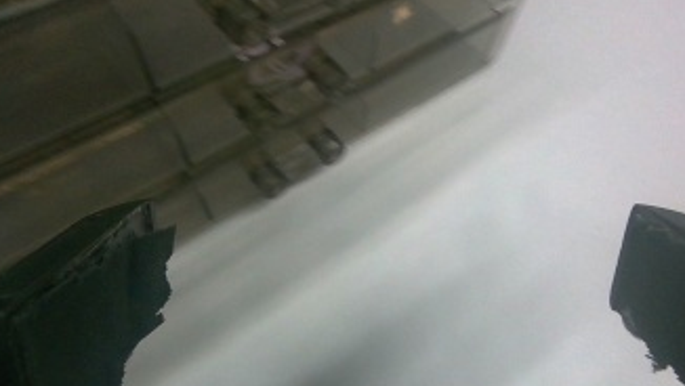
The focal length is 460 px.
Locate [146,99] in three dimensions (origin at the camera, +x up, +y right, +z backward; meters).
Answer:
(0.023, -0.047, -0.111)

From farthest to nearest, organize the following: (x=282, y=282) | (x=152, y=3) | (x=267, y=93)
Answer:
1. (x=282, y=282)
2. (x=267, y=93)
3. (x=152, y=3)

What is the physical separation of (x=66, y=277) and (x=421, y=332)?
0.399 feet

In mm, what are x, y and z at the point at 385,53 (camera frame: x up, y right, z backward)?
(48, 15, -158)

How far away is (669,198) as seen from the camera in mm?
191

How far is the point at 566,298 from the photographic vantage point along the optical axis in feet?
0.55

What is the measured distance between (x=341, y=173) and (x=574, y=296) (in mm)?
100

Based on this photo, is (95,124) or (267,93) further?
(267,93)

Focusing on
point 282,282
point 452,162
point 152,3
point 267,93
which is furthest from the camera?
point 452,162

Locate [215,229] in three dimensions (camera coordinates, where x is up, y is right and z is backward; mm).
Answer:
(-14, -48, -171)

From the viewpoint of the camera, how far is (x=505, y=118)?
0.20 m

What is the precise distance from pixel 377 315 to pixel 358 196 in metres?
0.05

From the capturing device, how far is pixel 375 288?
0.538ft

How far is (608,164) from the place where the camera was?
197mm

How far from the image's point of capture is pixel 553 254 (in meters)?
0.17

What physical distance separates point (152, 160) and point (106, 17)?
46mm

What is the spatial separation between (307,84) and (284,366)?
0.301 ft

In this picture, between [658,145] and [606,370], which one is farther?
[658,145]

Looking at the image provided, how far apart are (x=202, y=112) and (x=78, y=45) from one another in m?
0.04

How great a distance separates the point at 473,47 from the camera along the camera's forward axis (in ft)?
0.64

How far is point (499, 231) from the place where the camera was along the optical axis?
0.18 metres

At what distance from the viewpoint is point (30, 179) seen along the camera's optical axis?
0.11 meters

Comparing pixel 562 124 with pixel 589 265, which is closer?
pixel 589 265
